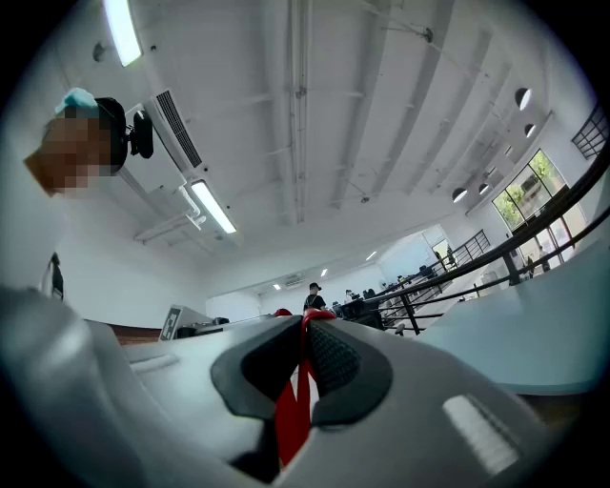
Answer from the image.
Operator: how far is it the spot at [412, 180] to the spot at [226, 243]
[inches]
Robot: About 258.4 inches.
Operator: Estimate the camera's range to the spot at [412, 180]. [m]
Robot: About 4.369 metres.
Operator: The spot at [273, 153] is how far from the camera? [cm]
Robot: About 215.0 centimetres.
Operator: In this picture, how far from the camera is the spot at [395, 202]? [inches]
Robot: About 182.3 inches.
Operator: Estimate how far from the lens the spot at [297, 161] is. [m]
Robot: About 2.352 metres.
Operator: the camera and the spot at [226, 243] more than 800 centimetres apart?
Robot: No.
